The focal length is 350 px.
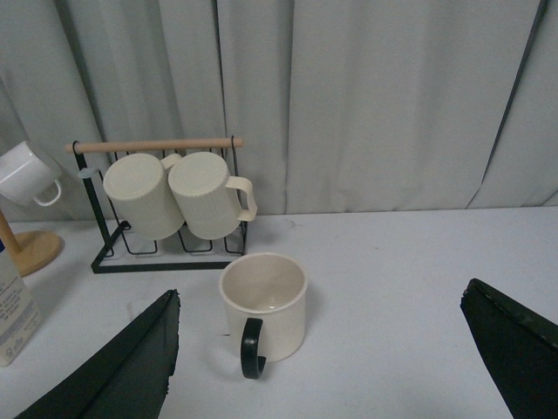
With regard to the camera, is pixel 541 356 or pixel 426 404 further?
pixel 426 404

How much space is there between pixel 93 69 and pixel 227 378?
0.446m

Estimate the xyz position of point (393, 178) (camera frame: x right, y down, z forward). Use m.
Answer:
(0.194, -0.060, 0.591)

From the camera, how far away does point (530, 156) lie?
0.560 meters

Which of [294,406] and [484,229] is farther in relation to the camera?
[484,229]

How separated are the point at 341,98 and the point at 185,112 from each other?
226mm

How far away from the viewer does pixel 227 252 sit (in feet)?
1.751

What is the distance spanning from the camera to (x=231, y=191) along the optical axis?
439 mm

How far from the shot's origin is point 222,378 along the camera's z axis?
36.1 centimetres

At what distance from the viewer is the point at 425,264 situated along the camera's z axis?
1.681ft

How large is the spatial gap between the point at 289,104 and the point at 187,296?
0.308m

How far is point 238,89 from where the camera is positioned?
48.9 centimetres

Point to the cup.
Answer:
[263,305]

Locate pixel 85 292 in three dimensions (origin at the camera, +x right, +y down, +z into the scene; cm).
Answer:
(-26.9, 10.9, 47.6)

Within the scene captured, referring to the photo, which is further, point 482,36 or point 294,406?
point 482,36

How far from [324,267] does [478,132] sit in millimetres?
318

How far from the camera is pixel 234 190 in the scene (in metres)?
0.443

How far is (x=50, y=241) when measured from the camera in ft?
1.862
